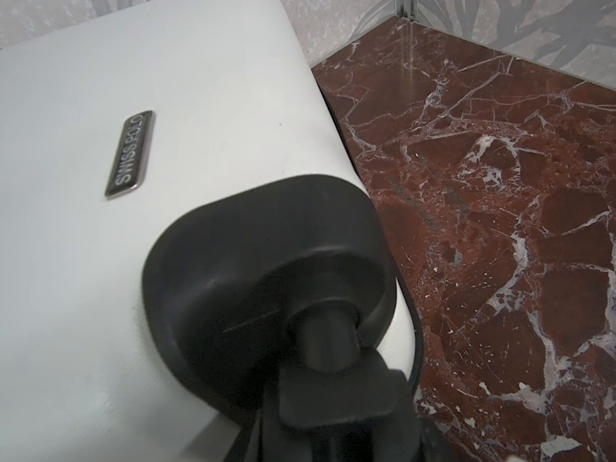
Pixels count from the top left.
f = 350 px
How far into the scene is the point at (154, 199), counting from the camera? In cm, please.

~13.5 centimetres.

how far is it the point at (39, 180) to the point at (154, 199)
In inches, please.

~2.4 inches.

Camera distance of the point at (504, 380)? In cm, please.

~27.1 centimetres.

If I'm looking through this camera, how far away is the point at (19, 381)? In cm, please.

~10.6 centimetres.

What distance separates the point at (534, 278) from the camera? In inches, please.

~12.3 inches.

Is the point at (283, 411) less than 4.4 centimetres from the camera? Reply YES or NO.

NO.

